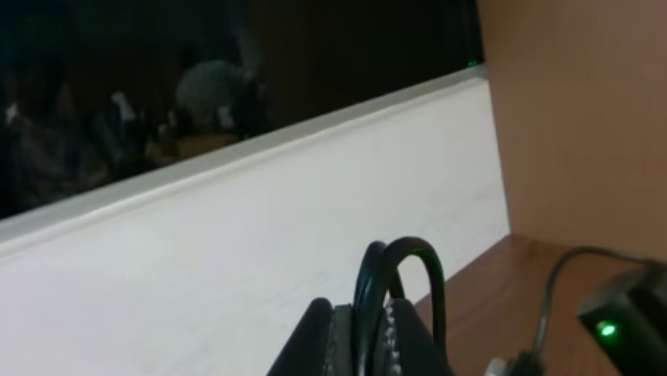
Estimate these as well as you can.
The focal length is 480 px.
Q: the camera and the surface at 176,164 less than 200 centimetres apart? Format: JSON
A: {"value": true}
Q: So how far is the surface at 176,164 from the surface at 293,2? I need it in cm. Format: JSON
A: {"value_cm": 37}
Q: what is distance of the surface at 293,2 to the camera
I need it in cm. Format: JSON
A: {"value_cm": 81}
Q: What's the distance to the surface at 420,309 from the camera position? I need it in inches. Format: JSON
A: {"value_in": 34}
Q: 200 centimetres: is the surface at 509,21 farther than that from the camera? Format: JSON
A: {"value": false}
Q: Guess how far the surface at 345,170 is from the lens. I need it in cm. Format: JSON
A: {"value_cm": 76}
